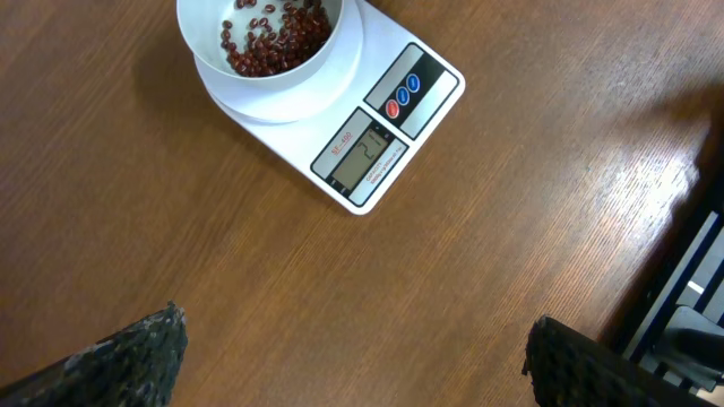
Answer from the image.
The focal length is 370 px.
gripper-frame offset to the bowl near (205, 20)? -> 4.8 inches left, 3.0 inches up, 9.8 inches forward
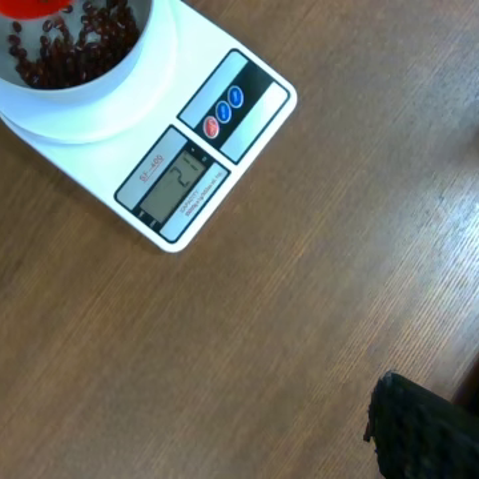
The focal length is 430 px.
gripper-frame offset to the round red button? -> 1.0 inches right, 0.4 inches up, 9.7 inches forward
